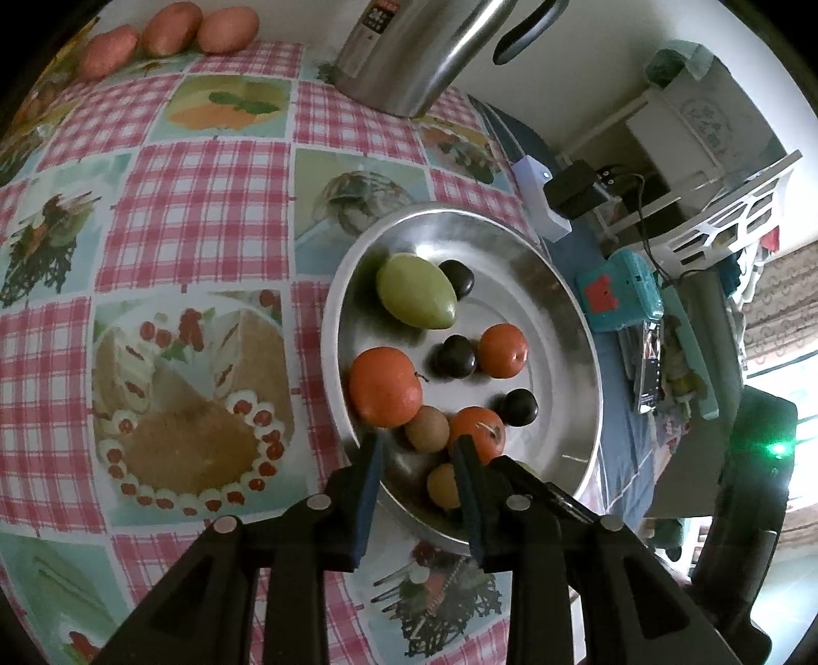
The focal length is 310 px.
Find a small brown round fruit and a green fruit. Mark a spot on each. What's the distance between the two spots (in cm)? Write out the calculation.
Small brown round fruit: pixel (427, 430), depth ≈ 16.5 cm
Green fruit: pixel (415, 292), depth ≈ 17.0 cm
Difference in the image plane ≈ 7.5 cm
Depth difference = 17.0 - 16.5 = 0.5 cm
Straight-line distance = √(difference in the image plane² + depth difference²) = √(7.5² + 0.5²) = 7.5 cm
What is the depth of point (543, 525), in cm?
6.4
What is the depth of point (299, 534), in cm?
5.8
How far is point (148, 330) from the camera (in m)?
0.118
